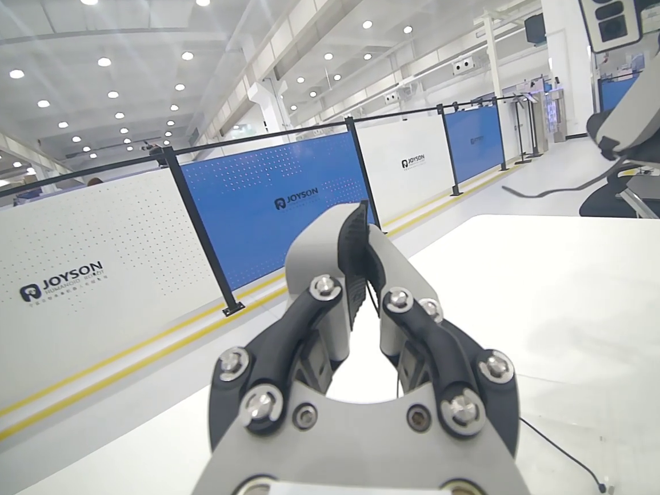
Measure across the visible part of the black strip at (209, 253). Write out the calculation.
True span ≈ 113.5 cm
Edges: (163, 151), (235, 311)
Span in the image = √((235 - 163)² + (311 - 151)²) = 175 px
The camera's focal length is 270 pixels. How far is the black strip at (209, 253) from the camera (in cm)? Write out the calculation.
Distance from the camera = focal length × true span / span in the image = 270 × 113.5 / 175 = 175.1 cm
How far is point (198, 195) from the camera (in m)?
1.76
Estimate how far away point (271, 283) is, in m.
2.17
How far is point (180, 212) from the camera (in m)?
1.69
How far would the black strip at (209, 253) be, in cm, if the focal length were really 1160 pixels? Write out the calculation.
Distance from the camera = focal length × true span / span in the image = 1160 × 113.5 / 175 = 752.3 cm
